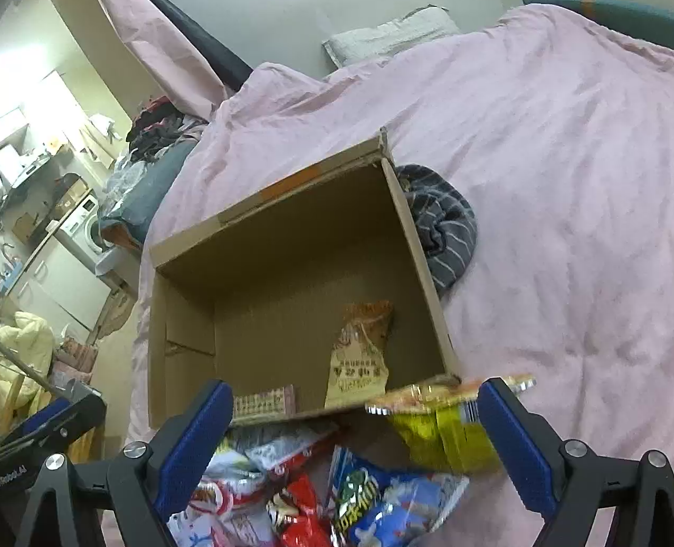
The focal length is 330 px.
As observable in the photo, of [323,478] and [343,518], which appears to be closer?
[343,518]

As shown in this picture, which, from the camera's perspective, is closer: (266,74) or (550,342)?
(550,342)

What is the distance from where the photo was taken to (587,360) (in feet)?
0.633

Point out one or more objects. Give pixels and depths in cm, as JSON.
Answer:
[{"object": "striped grey cloth", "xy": [442, 227], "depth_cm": 31.7}, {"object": "blue bag", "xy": [395, 517], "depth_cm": 15.6}, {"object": "yellow bag", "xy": [447, 427], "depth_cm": 14.8}, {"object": "pillow", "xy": [389, 37], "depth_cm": 119.8}, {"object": "orange snack bag", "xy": [363, 353], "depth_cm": 27.2}, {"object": "flat wafer bar", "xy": [265, 399], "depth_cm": 31.5}]

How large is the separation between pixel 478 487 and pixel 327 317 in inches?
8.50

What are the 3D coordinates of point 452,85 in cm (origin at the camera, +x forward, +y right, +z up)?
(62.9, 25.9, 44.0)

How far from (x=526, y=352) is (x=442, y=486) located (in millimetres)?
131

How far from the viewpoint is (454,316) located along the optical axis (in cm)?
29.0

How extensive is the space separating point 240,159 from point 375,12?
1156mm

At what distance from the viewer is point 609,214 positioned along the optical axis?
250 mm

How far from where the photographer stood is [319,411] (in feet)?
0.639

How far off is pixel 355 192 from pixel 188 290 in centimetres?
23.9

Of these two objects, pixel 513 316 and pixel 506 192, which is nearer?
pixel 513 316

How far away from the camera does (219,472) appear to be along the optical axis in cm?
20.3

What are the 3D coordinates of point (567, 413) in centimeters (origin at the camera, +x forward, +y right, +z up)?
(17.7, 16.8, -10.1)

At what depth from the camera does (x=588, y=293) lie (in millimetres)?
224

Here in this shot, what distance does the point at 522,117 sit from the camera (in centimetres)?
42.7

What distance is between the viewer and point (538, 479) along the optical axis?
0.183 ft
